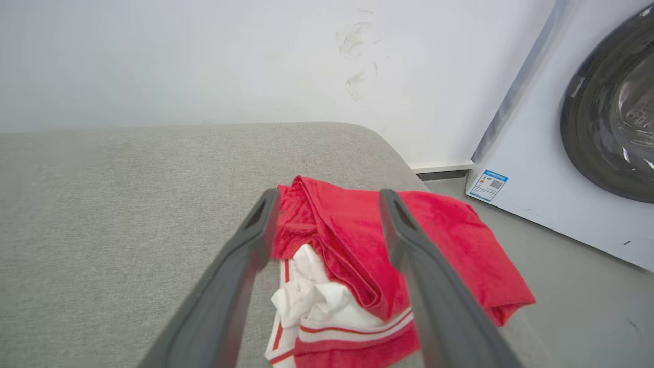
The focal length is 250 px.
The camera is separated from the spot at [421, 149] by 803 mm.
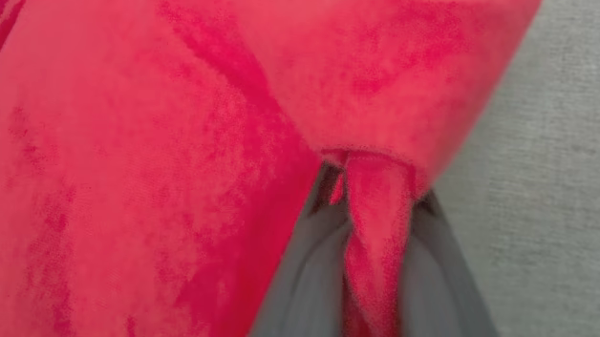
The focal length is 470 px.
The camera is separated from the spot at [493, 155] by 158 mm.
